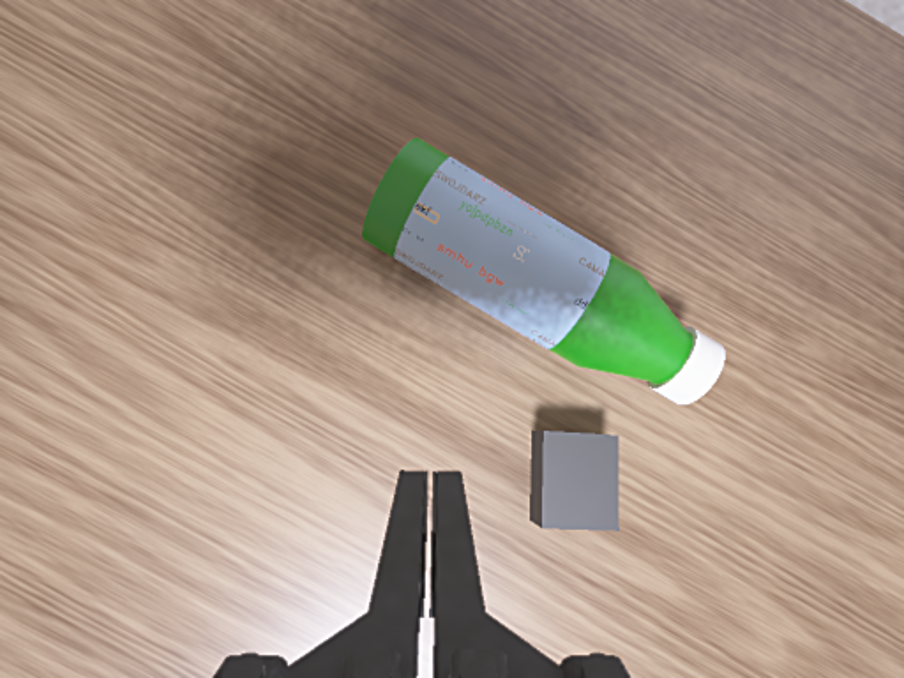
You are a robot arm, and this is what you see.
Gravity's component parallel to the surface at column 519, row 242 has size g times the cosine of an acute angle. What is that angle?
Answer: 86°
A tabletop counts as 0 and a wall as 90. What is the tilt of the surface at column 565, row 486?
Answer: 0°
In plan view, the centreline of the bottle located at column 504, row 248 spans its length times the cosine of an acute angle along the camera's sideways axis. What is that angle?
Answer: 30°
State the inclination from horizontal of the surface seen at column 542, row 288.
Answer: 30°
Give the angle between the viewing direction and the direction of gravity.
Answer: 13°
